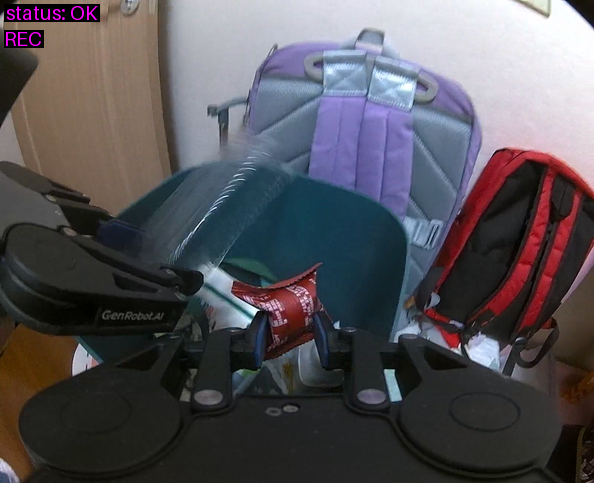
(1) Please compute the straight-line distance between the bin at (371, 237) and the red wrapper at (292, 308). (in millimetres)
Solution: 142 mm
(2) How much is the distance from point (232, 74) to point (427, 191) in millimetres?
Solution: 451 mm
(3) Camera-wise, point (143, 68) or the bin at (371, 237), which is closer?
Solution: the bin at (371, 237)
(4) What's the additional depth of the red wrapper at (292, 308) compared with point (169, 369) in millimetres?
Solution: 65 mm
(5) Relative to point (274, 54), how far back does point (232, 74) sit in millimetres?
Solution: 202 mm
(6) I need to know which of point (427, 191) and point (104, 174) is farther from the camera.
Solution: point (104, 174)
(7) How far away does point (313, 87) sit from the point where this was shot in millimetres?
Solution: 282 mm
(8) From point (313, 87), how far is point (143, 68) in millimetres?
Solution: 420 mm
